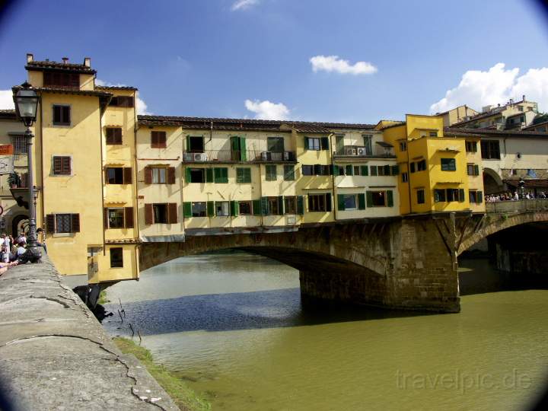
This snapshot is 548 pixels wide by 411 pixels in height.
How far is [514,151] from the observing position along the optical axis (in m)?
40.6

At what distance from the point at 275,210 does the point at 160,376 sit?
13219mm

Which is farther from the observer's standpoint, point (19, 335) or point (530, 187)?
point (530, 187)

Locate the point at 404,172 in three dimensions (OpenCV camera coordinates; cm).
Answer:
(922, -234, 3180)

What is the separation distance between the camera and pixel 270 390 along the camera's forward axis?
17.7 meters

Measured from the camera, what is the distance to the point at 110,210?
2398 centimetres

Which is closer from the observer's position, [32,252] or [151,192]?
[32,252]

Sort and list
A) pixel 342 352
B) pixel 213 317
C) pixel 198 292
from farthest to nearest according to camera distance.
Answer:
pixel 198 292
pixel 213 317
pixel 342 352

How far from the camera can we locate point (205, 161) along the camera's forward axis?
26.1 m

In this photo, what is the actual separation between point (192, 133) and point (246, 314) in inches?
511

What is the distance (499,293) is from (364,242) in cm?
1362

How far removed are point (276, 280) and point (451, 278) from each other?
21782 millimetres

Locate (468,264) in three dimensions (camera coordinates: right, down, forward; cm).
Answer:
(2281, 692, 5278)

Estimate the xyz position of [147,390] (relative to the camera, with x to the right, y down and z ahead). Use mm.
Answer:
(-697, 1015, 2475)

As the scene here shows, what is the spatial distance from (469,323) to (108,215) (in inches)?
851

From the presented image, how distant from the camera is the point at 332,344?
24.1m

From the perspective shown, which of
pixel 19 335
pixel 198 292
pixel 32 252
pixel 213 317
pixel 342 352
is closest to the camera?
pixel 19 335

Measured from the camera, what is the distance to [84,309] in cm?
531

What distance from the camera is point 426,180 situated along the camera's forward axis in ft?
99.6

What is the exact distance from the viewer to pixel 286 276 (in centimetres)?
5097

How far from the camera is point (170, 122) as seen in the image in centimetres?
2573

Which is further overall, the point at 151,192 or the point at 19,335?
the point at 151,192

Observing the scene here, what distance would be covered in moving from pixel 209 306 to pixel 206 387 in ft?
55.2
